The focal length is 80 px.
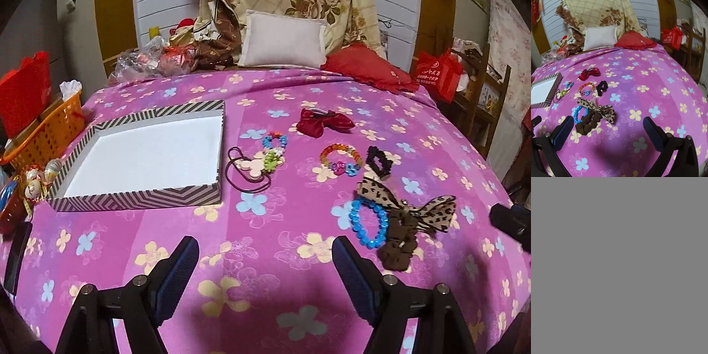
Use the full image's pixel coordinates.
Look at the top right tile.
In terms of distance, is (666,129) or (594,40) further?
(594,40)

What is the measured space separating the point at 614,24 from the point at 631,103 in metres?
1.054

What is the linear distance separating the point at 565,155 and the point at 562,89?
0.302m

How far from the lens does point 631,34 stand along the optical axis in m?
0.727

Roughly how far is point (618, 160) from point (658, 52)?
0.707m

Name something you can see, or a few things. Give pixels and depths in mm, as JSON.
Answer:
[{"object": "brown scrunchie", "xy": [590, 124], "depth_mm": 194}]

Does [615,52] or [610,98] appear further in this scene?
[615,52]

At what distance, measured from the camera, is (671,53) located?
83.5 centimetres

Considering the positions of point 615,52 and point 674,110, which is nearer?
point 674,110

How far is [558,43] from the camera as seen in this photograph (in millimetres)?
919

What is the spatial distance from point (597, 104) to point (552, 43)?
1.430 meters

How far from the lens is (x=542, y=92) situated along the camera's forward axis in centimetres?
32.5

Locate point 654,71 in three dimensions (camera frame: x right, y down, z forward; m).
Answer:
(0.174, -0.085, 0.384)

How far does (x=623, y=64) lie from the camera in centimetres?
44.7

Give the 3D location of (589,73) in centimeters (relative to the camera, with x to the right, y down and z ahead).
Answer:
(-14.6, -7.2, 37.9)

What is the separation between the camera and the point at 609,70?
0.408m

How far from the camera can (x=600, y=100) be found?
10.85 inches

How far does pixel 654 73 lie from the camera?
1.229 ft
